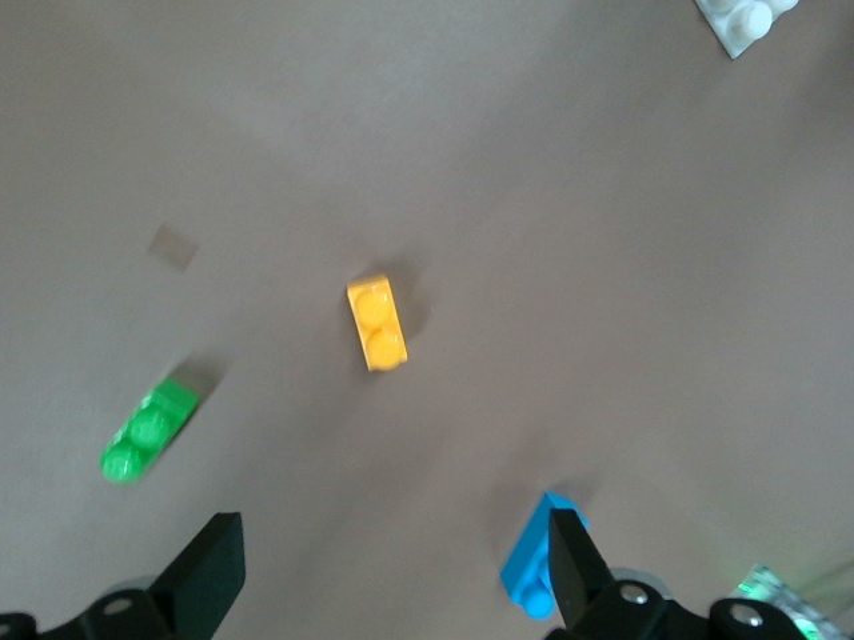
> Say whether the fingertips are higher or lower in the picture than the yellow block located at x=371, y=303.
Lower.
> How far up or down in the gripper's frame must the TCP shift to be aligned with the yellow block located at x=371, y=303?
0.060m up.
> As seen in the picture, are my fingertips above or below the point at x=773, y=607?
Above.
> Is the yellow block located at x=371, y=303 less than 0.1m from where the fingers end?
No.
